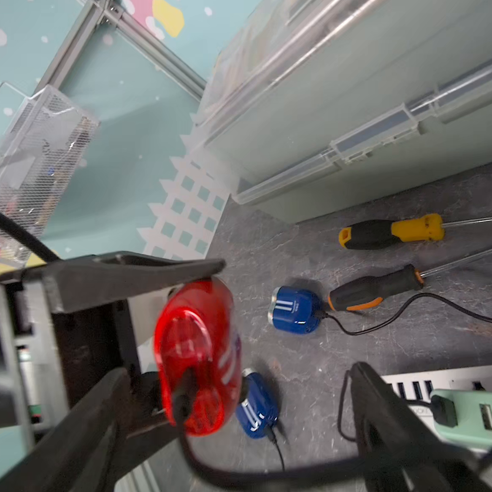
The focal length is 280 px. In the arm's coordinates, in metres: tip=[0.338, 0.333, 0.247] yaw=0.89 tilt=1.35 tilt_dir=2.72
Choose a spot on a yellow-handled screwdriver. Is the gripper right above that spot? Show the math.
Yellow-handled screwdriver: pixel (371, 234)
Spot straight below the gripper: (486, 467)
Offset right in the picture ≈ 0.000 m
Offset up in the picture ≈ 0.193 m
Picture right, in the arm's axes = (cos(yaw), sin(yaw)) = (cos(0.89), sin(0.89)) = (0.629, 0.777)
Picture up, in the arm's axes = (-sin(yaw), cos(yaw)) = (-0.777, 0.629)
Move = offset right * picture right + offset up * picture up = 0.000 * (0.629, 0.777) + 0.193 * (-0.777, 0.629) = (-0.150, 0.121) m
Goal = tip + move = (0.338, 0.333) + (-0.150, 0.121) = (0.188, 0.454) m
Distance to move = sqrt((-0.150)^2 + 0.121^2) = 0.193 m
Lined up (within 0.02 m)? 0.193 >= 0.02, so no
